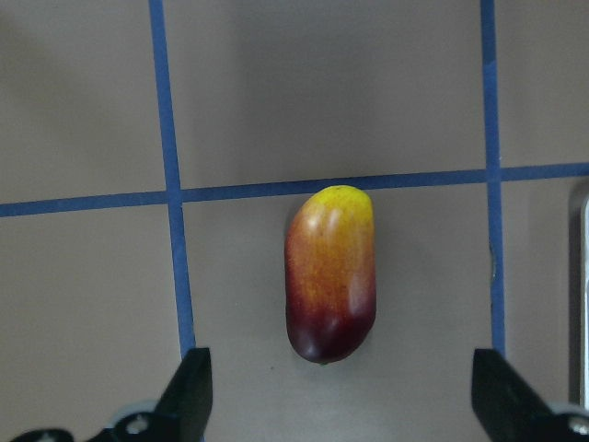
Operator: Q: distance between the spot at (295, 396) and the mango at (331, 274)?
Robot: My estimate is 0.123 meters.
Operator: I'd like to know the distance between the spot at (320, 354) and the spot at (208, 30).
Robot: Just about 0.236 meters.
Operator: If you measured from the camera, would the spot at (375, 389) or the mango at (331, 274) be closer?
Robot: The nearer one is the mango at (331, 274).
